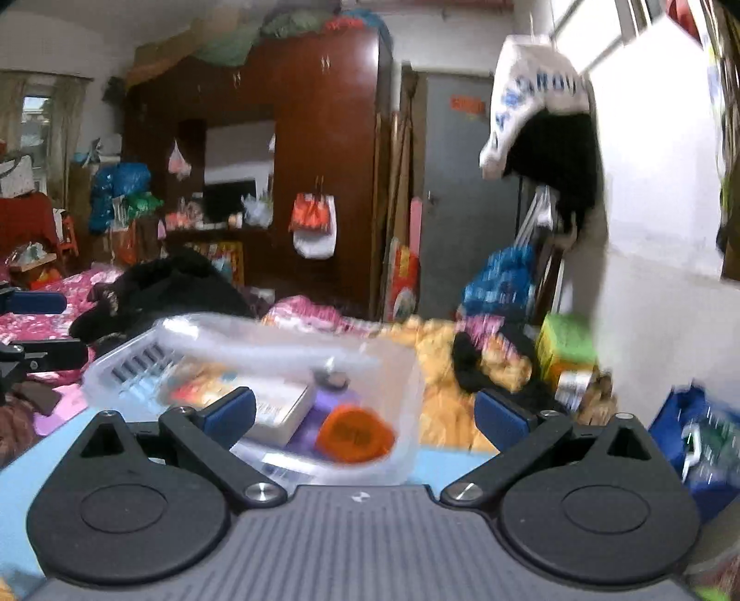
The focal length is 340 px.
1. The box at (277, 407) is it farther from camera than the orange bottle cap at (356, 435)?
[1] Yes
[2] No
1
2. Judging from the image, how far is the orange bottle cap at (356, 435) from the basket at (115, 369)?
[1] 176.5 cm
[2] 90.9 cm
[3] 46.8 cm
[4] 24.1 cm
4
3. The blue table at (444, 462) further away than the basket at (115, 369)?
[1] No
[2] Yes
2
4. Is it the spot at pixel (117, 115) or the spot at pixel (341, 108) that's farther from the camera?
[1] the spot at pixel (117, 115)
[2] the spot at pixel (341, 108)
1
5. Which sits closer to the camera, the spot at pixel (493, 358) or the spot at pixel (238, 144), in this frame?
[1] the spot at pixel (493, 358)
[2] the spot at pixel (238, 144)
1
